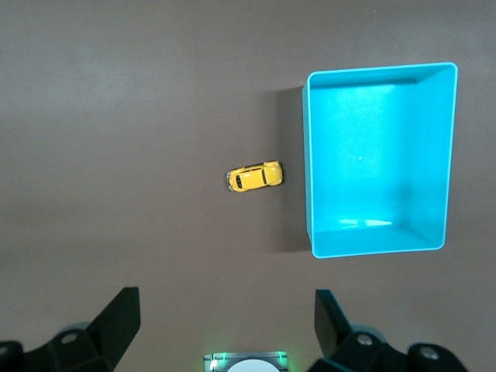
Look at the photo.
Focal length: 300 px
What's the horizontal offset of the empty bin at (310, 162) from the tool tip in this view?
A. left by 0.115 metres
B. right by 0.115 metres
B. right by 0.115 metres
camera to the empty bin at (310, 162) distance pls
A. 0.718 metres
B. 0.501 metres
C. 0.350 metres
B. 0.501 metres
Need the vertical delta between the gripper's pointing axis and the empty bin at (310, 162) in end-effector coordinates.
A. up by 0.062 metres
B. down by 0.062 metres
A. up by 0.062 metres
